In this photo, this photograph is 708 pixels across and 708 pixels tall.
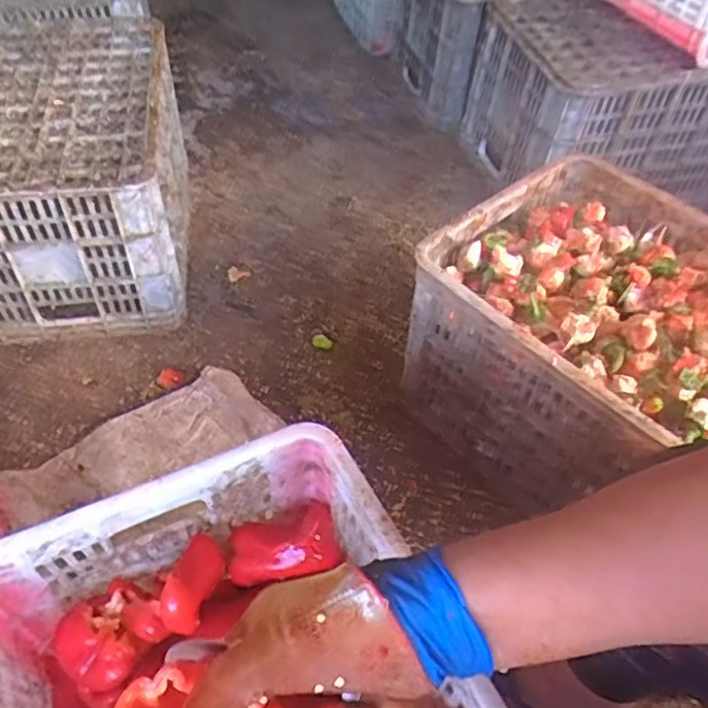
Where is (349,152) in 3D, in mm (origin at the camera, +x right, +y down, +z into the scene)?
(-10, -422, 1384)

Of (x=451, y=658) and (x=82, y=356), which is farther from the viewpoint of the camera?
(x=82, y=356)

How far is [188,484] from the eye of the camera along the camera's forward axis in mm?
581

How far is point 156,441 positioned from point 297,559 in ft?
1.242

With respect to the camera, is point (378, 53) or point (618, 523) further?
point (378, 53)

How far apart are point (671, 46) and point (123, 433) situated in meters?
1.061

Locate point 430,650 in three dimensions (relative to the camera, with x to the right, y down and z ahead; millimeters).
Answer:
(37, 144, 312)

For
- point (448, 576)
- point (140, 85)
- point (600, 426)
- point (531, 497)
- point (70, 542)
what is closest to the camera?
point (448, 576)

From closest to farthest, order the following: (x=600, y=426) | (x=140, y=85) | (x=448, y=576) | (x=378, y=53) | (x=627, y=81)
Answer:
(x=448, y=576), (x=600, y=426), (x=140, y=85), (x=627, y=81), (x=378, y=53)

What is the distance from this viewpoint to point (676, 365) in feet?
2.309

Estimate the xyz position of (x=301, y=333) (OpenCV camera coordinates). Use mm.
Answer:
(-87, -33, 1070)

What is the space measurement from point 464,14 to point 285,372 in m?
0.741

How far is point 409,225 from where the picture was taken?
4.115 ft

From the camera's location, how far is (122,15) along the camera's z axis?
1157mm

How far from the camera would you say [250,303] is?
43.64 inches

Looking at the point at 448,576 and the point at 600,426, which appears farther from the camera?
the point at 600,426

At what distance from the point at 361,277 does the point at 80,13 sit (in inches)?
26.43

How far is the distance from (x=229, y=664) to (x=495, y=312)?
0.534 meters

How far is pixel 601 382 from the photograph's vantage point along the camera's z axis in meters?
0.684

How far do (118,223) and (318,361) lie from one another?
1.176 feet

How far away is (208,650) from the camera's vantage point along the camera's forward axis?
323mm

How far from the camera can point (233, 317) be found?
1086mm

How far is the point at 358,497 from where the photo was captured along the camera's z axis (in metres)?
0.573
